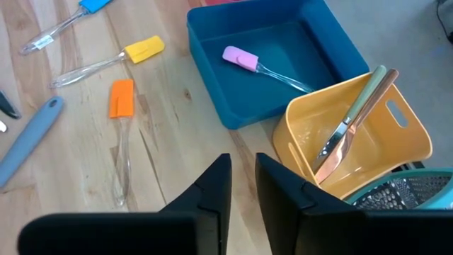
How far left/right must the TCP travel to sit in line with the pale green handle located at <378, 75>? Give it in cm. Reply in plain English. Maybe 21.5 centimeters to the right.
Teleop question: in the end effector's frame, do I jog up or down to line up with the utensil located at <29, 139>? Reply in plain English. You'd move down.
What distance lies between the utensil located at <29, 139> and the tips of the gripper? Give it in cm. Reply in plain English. Estimated at 30.5 centimeters.
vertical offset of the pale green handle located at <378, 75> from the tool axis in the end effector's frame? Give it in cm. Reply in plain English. Move 0.7 centimeters up.
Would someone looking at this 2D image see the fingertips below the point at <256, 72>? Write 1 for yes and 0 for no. 1.
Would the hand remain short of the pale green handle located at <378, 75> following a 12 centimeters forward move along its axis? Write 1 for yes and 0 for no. 1
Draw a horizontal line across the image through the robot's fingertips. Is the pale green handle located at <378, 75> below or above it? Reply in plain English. The pale green handle located at <378, 75> appears above the robot's fingertips in the image.
